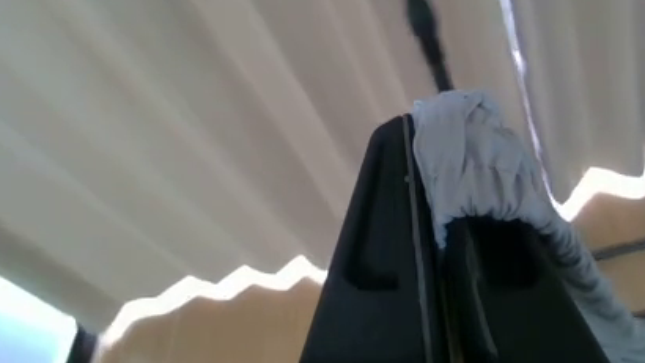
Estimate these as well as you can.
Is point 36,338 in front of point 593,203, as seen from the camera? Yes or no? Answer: no
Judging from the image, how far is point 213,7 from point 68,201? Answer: around 61.3 cm
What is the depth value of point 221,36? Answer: around 86.6 cm
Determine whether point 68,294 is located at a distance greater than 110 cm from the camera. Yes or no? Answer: yes
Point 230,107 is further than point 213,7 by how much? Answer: around 15.8 cm
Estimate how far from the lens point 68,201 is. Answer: around 118.8 cm
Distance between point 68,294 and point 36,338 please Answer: around 15.2 cm
